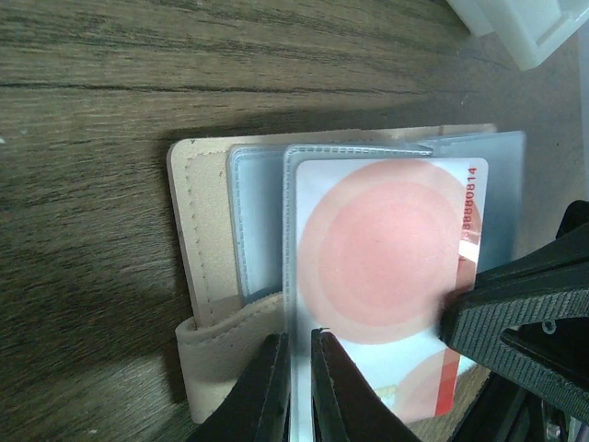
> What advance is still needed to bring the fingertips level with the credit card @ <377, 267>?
1.3 cm.
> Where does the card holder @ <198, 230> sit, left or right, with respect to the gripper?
Left.
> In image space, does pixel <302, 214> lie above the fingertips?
Yes.
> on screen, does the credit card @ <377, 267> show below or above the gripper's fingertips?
Above.
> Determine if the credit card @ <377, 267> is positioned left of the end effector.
No.
